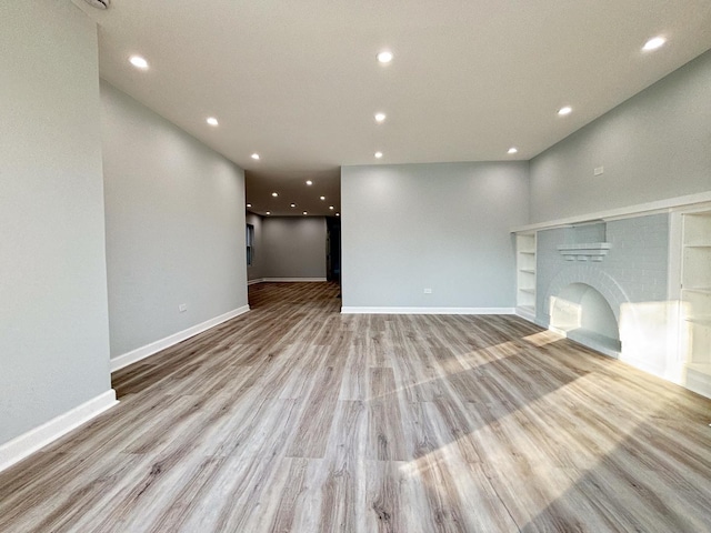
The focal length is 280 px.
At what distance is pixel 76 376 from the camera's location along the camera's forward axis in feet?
6.27

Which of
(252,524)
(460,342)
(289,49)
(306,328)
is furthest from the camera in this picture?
(306,328)

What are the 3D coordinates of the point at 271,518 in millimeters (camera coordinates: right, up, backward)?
(-362, -1087, -1213)

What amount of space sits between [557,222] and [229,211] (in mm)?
5408

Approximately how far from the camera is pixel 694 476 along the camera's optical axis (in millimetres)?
1447

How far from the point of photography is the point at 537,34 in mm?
2213

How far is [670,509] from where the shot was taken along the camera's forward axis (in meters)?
1.26

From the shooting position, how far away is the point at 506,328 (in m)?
4.45

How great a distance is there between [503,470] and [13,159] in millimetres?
3202

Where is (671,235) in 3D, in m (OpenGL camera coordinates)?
(2.90, 0.28, -2.57)

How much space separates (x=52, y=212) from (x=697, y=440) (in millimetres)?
4263

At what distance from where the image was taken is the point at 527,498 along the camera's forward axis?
4.32 feet

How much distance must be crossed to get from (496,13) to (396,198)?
3530 mm

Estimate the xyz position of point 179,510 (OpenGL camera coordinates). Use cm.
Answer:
(-78, -108, -125)

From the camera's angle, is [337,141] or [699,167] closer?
[699,167]

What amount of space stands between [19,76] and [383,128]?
10.9 ft

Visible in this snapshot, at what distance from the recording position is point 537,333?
4.16 meters

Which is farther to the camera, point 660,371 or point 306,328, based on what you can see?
point 306,328

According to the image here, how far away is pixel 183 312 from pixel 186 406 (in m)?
2.14

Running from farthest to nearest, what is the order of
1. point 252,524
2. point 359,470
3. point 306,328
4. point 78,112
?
point 306,328 > point 78,112 > point 359,470 > point 252,524

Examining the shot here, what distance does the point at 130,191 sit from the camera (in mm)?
3076

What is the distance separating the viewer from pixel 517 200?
209 inches

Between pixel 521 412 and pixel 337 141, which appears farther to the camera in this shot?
pixel 337 141
